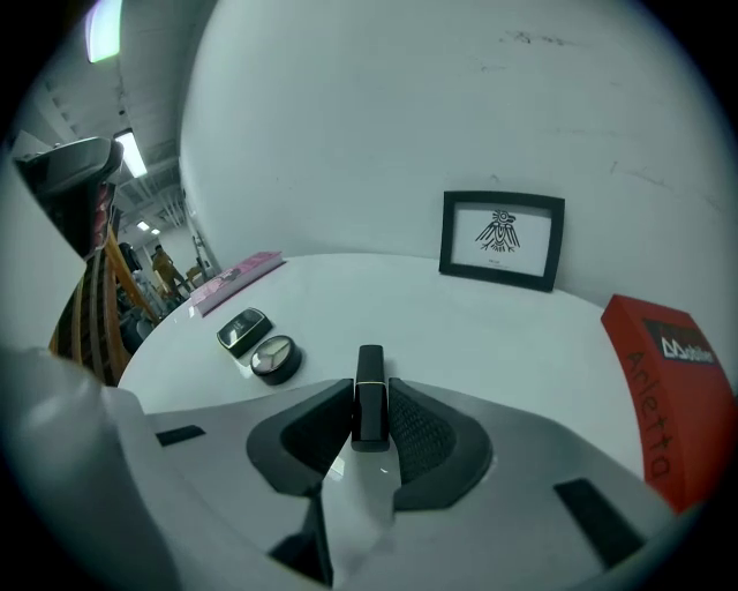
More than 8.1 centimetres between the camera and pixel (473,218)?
Yes.
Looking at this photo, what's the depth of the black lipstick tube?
10.6 centimetres.
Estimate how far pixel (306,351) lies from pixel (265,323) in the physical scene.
7.8 centimetres.
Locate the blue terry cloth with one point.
I can't find the blue terry cloth in this picture.
